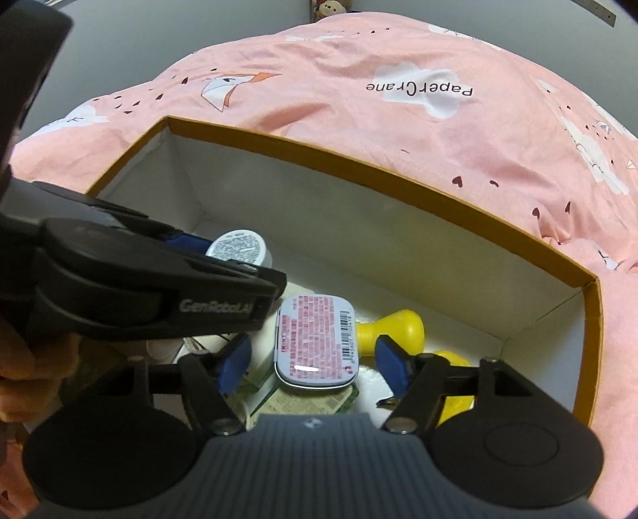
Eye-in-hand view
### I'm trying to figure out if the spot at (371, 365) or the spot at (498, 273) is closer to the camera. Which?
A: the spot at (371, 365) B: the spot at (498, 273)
B

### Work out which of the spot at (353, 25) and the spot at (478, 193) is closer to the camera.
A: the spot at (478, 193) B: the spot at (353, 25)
A

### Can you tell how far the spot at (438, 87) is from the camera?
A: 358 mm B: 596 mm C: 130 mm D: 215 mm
A

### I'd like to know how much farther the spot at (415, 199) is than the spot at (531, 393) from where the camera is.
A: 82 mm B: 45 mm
A

